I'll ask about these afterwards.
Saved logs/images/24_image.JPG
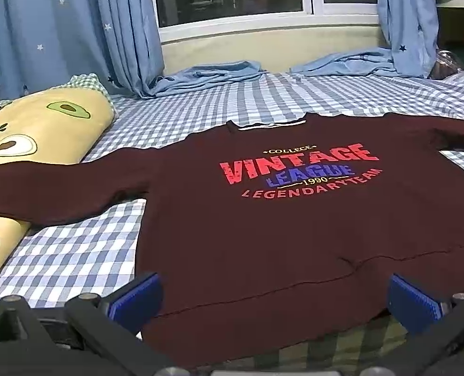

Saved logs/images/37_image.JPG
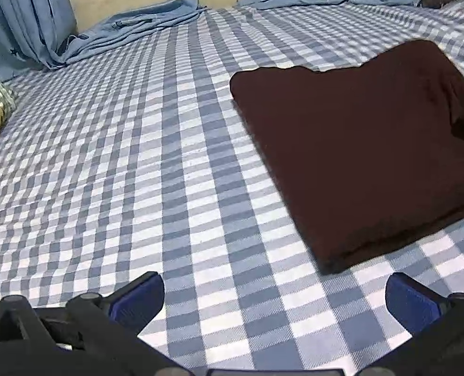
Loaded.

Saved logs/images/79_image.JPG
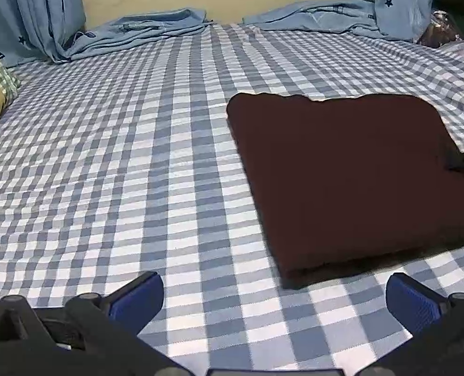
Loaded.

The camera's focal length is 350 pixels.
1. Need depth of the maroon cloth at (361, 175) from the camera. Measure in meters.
0.40
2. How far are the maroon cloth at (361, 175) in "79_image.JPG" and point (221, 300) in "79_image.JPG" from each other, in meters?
0.22
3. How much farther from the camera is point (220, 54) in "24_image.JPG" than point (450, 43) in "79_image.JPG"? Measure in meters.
0.68
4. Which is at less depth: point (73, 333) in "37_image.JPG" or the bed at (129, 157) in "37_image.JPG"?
point (73, 333) in "37_image.JPG"
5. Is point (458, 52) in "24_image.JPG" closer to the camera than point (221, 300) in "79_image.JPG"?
no
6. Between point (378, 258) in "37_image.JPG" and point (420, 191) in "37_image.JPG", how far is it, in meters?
0.08
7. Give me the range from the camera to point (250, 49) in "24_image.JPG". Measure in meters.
1.66
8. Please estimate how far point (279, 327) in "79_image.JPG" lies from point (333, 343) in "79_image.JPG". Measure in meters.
0.05
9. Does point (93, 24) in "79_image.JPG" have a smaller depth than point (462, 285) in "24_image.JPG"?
no
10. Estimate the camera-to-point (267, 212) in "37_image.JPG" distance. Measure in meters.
0.35
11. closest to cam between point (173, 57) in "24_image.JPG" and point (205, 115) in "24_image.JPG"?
point (205, 115) in "24_image.JPG"
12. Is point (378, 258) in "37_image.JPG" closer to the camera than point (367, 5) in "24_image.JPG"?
yes
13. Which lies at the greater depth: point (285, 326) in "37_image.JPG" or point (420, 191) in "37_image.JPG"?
point (420, 191) in "37_image.JPG"
